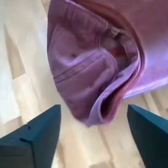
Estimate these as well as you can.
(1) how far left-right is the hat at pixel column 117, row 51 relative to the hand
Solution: 35 millimeters to the right
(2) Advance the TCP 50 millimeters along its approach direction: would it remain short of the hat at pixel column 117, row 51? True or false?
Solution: True
